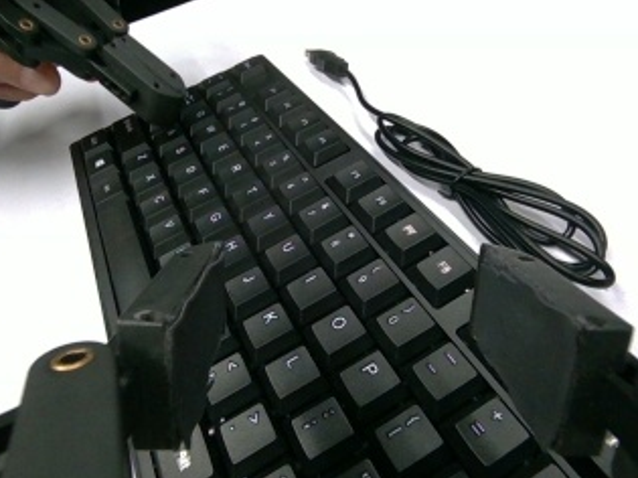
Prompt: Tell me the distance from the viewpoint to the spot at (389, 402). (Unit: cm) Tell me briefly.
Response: The estimated depth of the spot at (389, 402) from the camera is 12.6 cm.

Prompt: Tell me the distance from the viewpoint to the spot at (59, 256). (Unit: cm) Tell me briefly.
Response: The estimated depth of the spot at (59, 256) from the camera is 21.3 cm.

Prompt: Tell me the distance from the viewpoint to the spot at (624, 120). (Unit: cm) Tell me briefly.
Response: The estimated depth of the spot at (624, 120) from the camera is 21.1 cm.

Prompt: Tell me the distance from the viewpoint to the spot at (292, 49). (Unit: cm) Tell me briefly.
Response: The estimated depth of the spot at (292, 49) from the camera is 31.0 cm.

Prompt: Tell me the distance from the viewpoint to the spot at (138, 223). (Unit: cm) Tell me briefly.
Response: The estimated depth of the spot at (138, 223) from the camera is 19.8 cm.

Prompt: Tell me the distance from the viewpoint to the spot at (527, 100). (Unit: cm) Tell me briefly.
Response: The estimated depth of the spot at (527, 100) from the camera is 23.2 cm.

